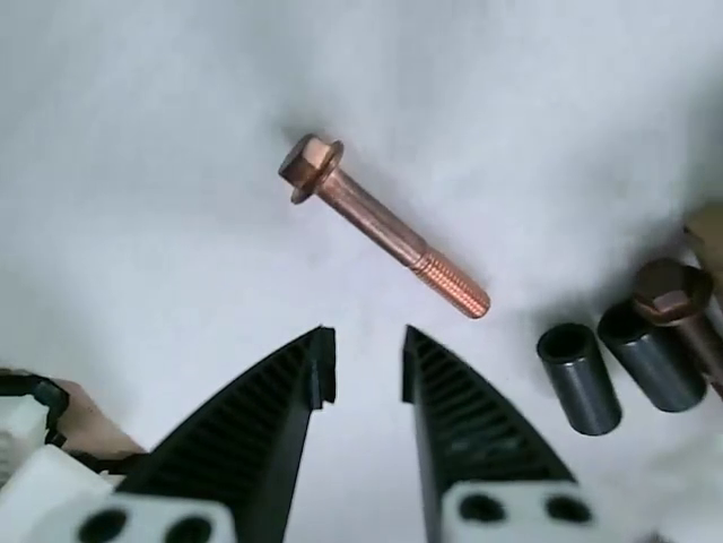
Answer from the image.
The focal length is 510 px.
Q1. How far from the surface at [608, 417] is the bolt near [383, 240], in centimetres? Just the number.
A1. 9.2

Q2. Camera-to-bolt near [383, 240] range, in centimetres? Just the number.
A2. 14.9

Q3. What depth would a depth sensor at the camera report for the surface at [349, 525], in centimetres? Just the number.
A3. 23.1

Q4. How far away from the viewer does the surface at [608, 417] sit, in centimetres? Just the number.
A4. 16.3

